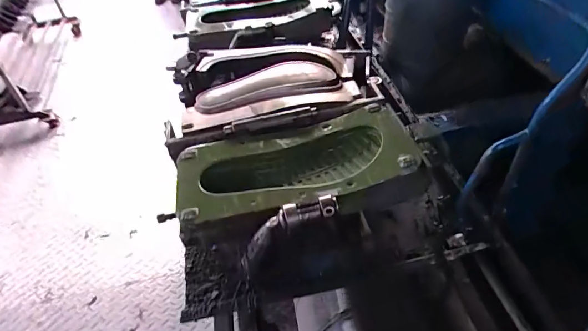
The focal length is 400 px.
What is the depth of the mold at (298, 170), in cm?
60.4
